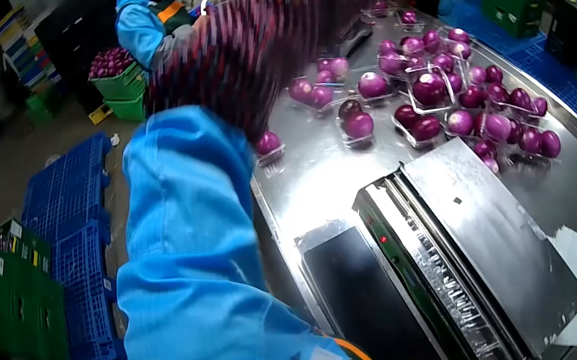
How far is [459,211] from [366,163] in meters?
0.375

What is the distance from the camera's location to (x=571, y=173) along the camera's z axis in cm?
58.8

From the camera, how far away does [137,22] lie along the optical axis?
3.366ft

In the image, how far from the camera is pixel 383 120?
93.1 centimetres

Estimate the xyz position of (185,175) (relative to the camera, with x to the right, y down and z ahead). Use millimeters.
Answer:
(-68, -2, 187)

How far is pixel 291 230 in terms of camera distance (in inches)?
29.12

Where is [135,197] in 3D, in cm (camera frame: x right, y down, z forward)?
(-10.5, 1.4, 18.2)

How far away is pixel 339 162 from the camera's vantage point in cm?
87.2

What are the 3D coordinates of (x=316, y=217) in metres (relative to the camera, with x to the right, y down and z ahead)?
(0.070, 0.095, 0.752)

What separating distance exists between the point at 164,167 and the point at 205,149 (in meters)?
0.032

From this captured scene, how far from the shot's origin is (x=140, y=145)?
0.624ft

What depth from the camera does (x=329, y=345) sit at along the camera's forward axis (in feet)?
0.580

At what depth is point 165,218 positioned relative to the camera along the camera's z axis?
17.7 cm

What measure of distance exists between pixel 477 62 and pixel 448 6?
0.533m

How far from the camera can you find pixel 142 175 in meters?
0.183
